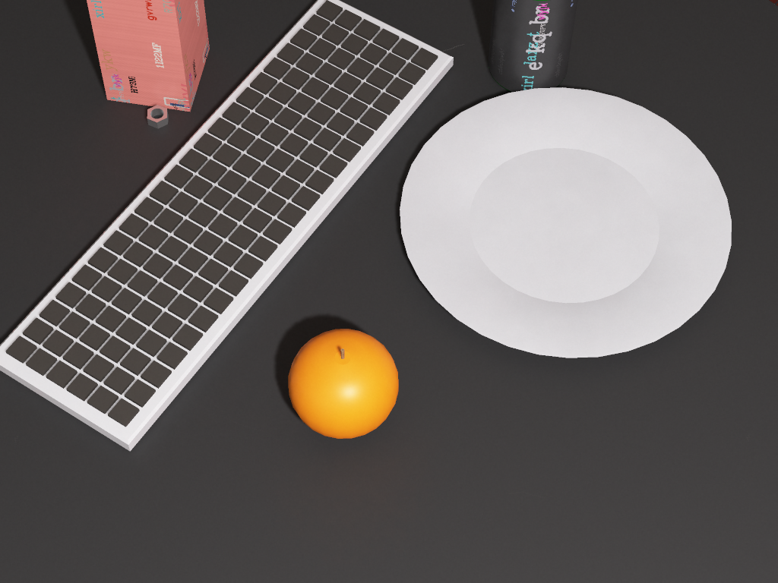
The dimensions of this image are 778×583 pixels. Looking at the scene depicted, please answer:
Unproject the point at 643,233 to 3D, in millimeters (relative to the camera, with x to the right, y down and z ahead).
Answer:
(198, -45, 1307)

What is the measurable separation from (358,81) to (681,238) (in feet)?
0.959

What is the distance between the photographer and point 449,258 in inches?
50.58

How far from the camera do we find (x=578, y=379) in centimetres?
124.0

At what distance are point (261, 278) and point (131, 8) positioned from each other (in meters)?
0.229

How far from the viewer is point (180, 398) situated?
1.228 m

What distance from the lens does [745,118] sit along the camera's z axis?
137.5cm

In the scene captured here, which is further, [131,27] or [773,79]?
[773,79]

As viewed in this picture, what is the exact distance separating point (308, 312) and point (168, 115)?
22.4 cm

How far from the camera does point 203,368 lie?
124.3 cm

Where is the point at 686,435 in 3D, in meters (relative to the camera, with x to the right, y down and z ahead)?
(0.215, 0.104, 1.216)

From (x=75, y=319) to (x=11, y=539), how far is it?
17.3cm

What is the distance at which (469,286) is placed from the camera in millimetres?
1271

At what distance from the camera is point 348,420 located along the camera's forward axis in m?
1.165

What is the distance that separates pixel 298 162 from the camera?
1.326 metres

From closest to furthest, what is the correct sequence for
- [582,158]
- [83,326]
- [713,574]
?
1. [713,574]
2. [83,326]
3. [582,158]
